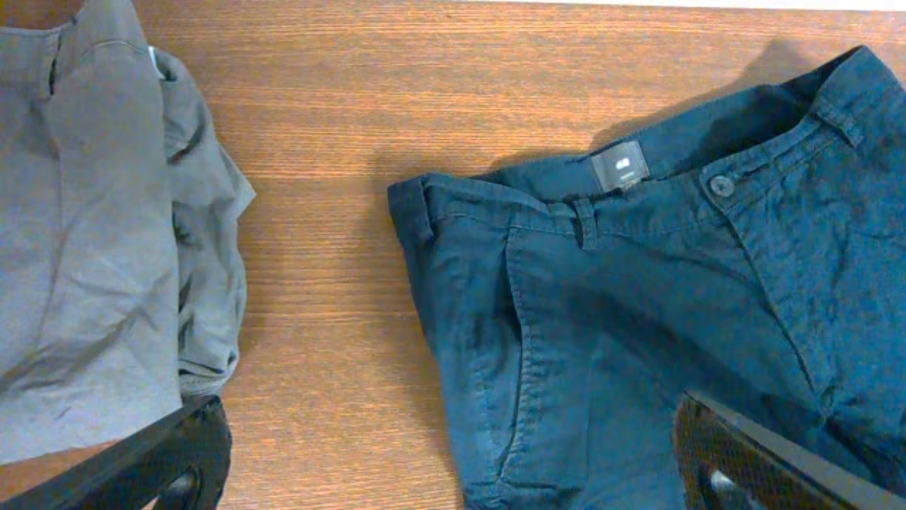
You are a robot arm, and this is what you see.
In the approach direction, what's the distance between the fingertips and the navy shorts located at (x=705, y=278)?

about 23 cm

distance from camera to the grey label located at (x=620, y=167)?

about 35 cm

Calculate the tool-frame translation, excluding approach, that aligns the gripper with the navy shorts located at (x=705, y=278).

right 19 cm and down 9 cm

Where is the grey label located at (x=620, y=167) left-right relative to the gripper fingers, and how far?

right 13 cm

